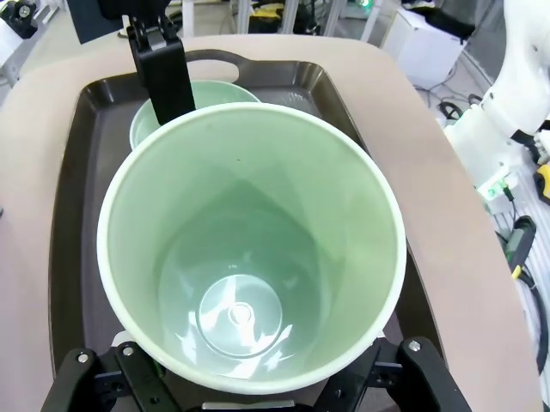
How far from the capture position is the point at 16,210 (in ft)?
0.78

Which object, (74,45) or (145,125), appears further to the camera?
(74,45)

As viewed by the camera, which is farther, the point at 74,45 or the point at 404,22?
the point at 74,45

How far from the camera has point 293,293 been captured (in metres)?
0.17

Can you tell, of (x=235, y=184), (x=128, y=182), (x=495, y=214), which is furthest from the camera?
(x=495, y=214)

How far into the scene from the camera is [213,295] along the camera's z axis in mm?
180

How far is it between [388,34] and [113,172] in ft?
6.80

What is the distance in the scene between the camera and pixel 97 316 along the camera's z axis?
20.7cm

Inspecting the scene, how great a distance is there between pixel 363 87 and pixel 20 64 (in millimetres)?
2573

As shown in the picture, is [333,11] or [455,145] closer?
[455,145]

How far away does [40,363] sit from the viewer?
0.18 m

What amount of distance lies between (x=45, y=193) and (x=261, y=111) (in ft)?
0.84

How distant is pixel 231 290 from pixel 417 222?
0.682ft

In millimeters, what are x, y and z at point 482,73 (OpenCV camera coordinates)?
(2141, -1393, 2375)

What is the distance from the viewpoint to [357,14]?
2.34m

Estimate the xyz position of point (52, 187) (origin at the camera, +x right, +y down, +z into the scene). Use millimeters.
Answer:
(-213, -25, 256)

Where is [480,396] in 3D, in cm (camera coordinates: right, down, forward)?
(20.2, 17.5, 20.9)

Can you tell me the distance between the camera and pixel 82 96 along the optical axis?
28.7 centimetres

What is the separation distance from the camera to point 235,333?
17.0 centimetres

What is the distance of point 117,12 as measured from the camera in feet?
0.53

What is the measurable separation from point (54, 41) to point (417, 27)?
2.62 m

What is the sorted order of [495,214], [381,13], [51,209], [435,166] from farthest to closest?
1. [381,13]
2. [495,214]
3. [435,166]
4. [51,209]

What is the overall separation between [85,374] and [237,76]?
34.8 cm
